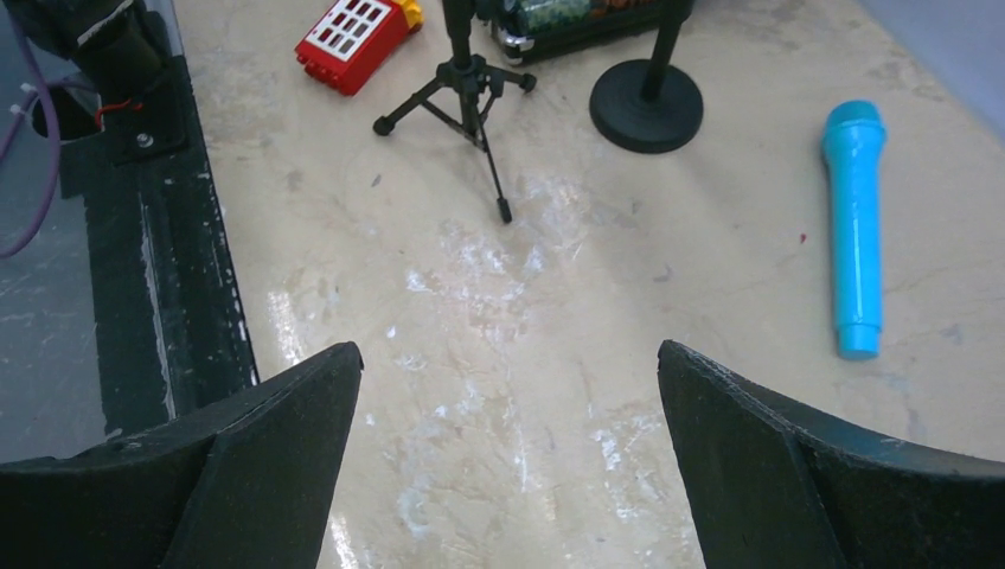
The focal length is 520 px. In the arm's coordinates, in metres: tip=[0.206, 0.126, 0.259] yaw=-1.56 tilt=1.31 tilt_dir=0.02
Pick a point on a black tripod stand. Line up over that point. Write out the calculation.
Black tripod stand: at (466, 74)
Where the gripper would land: (512, 492)
Gap right in the picture ~ -0.035 m
Gap up in the picture ~ 0.292 m
Picture right, in the arm's axes = (cos(yaw), sin(yaw)) = (cos(-1.56), sin(-1.56)) = (0.011, -1.000)
Picture up, in the arm's axes = (-sin(yaw), cos(yaw)) = (1.000, 0.011)
Move = gap right * picture right + gap up * picture up = -0.035 * (0.011, -1.000) + 0.292 * (1.000, 0.011) = (0.292, 0.038) m
New position = tip + move = (0.206, 0.126) + (0.292, 0.038) = (0.498, 0.164) m
Distance to move = sqrt(0.292**2 + 0.038**2) = 0.294 m
Lined up to begin with (within 0.02 m)? 0.294 >= 0.02, so no
